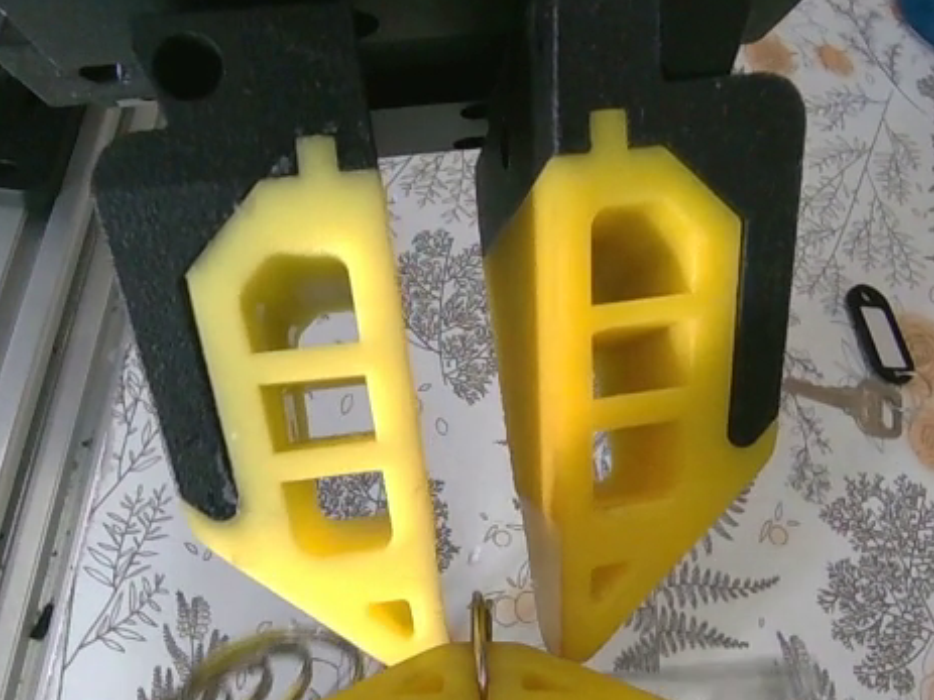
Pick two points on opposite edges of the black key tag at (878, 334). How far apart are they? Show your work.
Actual size ≈ 4.7 cm
Edges: (858, 285), (899, 384)
Size in the image = √((899 - 858)² + (384 - 285)²) = 107 px
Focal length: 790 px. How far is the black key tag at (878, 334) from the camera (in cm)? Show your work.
Distance from the camera = focal length · actual size / size in the image = 790 · 4.7 / 107 = 34.7 cm
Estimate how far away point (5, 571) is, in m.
0.245
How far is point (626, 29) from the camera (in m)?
0.077
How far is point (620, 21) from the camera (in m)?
0.077
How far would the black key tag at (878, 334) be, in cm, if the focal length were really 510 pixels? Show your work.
Distance from the camera = focal length · actual size / size in the image = 510 · 4.7 / 107 = 22.4 cm
